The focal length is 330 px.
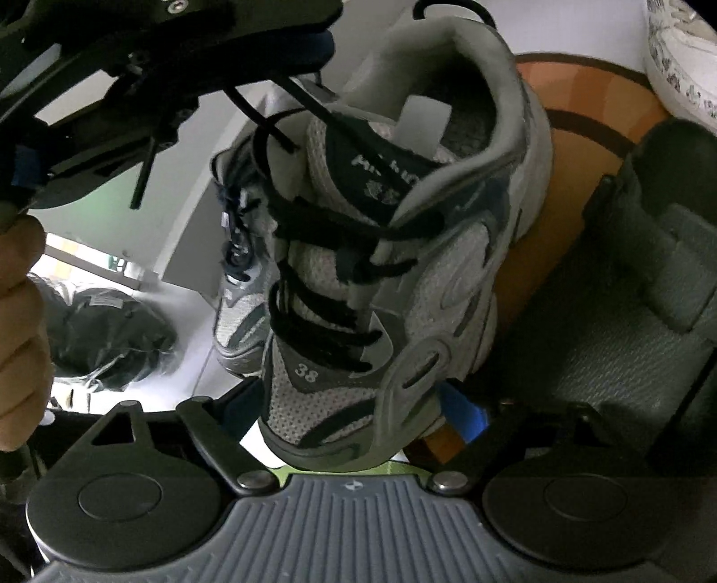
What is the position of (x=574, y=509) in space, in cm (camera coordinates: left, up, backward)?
(-3.8, -3.6, -4.1)

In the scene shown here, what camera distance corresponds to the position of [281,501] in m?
0.05

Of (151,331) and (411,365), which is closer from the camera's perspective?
(411,365)

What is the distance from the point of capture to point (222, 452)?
6.4 centimetres

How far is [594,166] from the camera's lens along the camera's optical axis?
0.587ft

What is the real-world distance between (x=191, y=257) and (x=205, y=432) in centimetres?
25.1

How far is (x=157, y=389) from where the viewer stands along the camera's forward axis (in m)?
0.39

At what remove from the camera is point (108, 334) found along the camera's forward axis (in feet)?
1.05

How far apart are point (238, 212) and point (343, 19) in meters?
0.30

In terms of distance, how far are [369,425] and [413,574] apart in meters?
0.10

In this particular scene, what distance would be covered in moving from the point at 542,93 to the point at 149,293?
1.813 ft

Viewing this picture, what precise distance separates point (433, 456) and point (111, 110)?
233mm

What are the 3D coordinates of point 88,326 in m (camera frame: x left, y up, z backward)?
(0.322, -0.025, -0.302)

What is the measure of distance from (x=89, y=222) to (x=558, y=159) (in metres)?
0.37

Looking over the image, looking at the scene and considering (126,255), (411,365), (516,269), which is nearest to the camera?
(411,365)

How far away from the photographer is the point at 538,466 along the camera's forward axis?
55 millimetres

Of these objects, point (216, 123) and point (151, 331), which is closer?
point (216, 123)

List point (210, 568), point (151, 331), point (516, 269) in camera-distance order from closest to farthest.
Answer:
point (210, 568), point (516, 269), point (151, 331)

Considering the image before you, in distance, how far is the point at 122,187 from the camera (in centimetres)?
20.6

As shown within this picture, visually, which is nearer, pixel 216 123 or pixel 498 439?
pixel 498 439

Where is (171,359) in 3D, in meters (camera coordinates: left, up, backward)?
(0.236, -0.070, -0.375)

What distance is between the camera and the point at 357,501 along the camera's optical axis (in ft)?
0.17

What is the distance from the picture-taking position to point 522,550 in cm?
3.6
